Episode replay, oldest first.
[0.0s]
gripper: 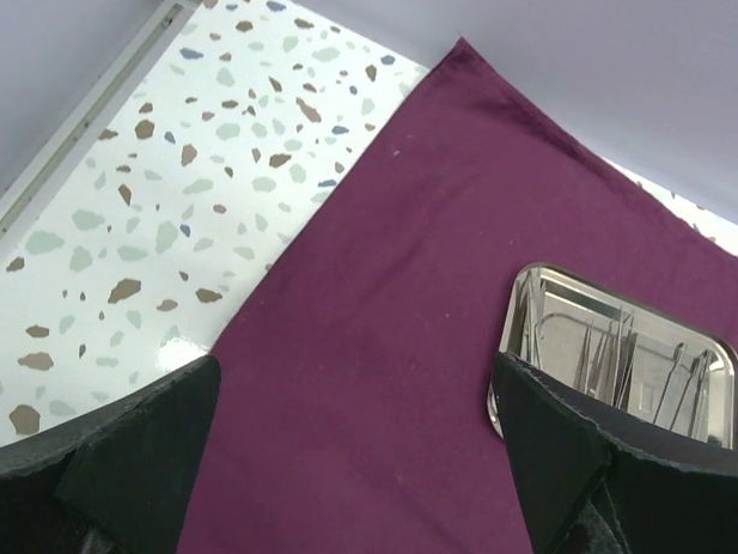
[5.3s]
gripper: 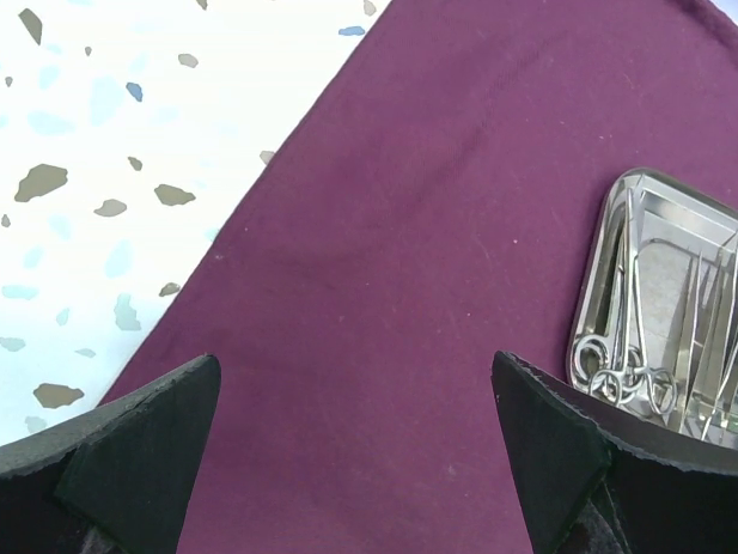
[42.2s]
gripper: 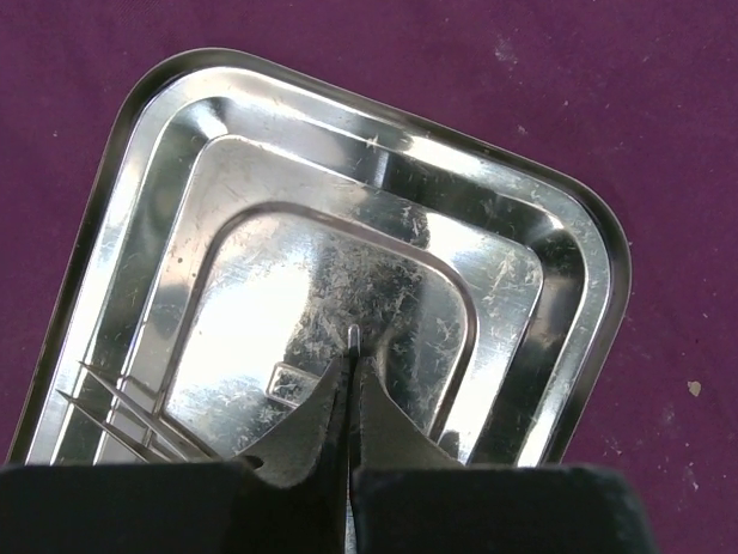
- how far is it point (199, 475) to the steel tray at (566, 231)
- About 133 millimetres.
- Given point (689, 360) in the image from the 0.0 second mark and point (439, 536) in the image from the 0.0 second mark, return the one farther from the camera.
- My answer is point (689, 360) in the image from the 0.0 second mark.
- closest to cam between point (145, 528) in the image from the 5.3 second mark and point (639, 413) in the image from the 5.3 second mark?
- Pretty sure it's point (145, 528) in the image from the 5.3 second mark.
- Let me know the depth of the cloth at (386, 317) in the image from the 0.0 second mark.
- Maybe 380 millimetres.
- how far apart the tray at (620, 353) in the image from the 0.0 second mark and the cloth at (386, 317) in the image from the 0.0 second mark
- I'd say 221 millimetres.
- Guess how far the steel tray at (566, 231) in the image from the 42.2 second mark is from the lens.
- 141 millimetres or so.
